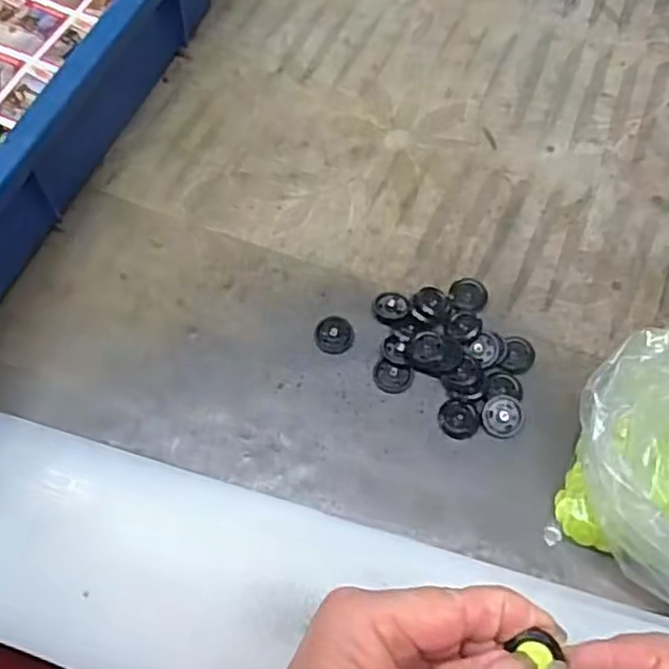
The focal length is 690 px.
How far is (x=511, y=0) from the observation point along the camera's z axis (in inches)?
18.17

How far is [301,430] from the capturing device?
0.34 metres

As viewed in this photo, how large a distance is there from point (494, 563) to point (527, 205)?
20.0 cm

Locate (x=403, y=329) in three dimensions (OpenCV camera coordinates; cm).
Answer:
(3.6, -0.3, 36.1)

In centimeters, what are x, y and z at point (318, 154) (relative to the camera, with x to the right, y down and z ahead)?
(-0.9, -10.8, 41.4)

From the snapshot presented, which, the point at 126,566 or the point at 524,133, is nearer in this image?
the point at 126,566

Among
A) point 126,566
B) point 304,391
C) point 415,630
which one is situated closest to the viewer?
point 415,630

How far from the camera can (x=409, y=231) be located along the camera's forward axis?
1.288 ft

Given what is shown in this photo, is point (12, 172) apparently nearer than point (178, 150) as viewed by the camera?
Yes

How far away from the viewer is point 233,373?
1.169 feet

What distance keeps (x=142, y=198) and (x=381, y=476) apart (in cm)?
20.8

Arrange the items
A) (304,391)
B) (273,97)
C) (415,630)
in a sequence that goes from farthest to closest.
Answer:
(273,97), (304,391), (415,630)

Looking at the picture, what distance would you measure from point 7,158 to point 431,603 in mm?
264

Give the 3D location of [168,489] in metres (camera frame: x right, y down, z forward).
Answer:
(-0.079, 0.073, 0.328)

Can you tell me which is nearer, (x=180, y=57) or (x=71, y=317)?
(x=71, y=317)

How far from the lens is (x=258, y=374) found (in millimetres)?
355

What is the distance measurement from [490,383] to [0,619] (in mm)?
247

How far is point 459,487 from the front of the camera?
33.1 cm

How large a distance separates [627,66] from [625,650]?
1.172 ft

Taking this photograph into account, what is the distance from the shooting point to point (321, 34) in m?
0.45

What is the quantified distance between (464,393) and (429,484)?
0.05 metres

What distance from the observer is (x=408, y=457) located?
33.7 cm

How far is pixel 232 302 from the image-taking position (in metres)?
0.38
